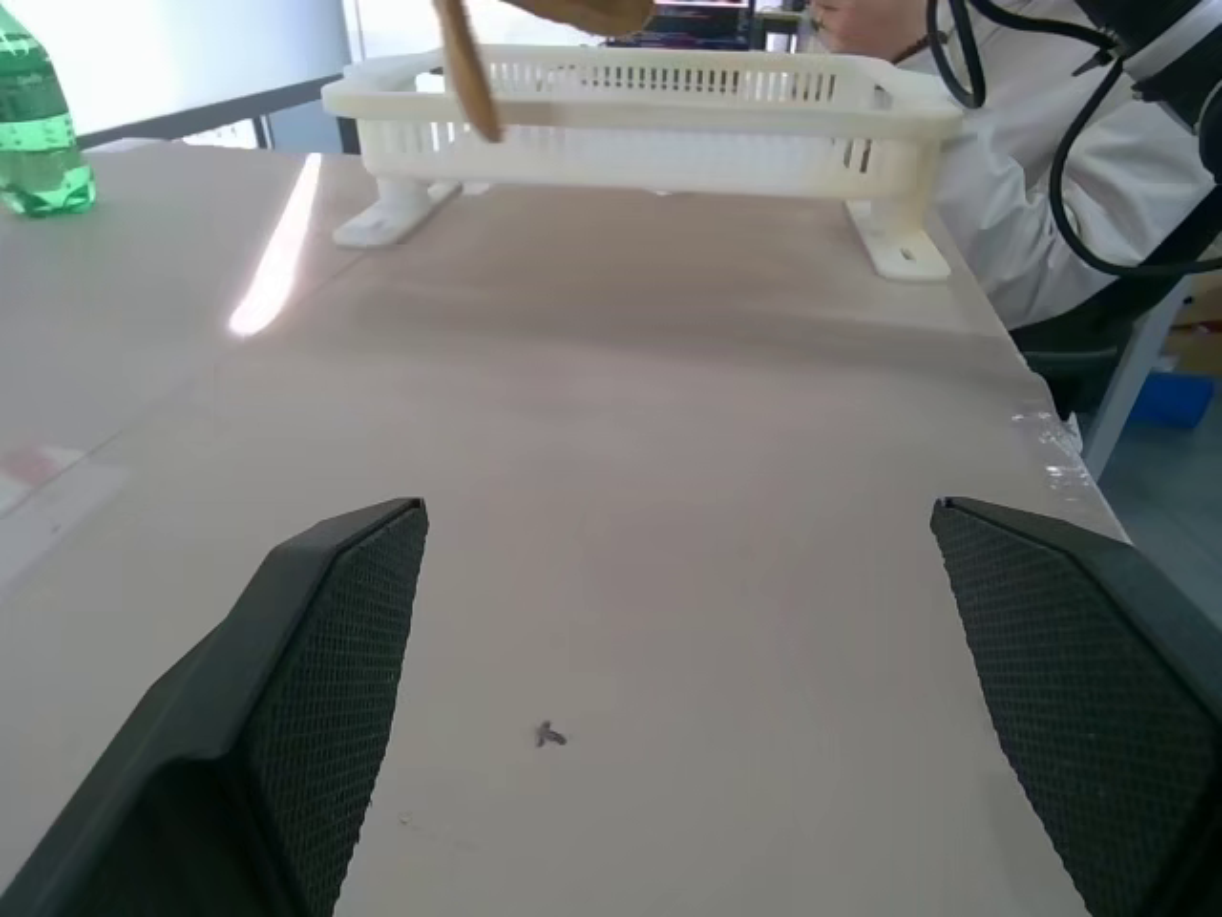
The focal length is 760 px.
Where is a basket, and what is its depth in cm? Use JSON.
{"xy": [650, 115], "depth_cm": 38.1}
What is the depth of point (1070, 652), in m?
0.073
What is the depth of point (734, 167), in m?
0.398
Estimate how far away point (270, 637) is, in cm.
6.6
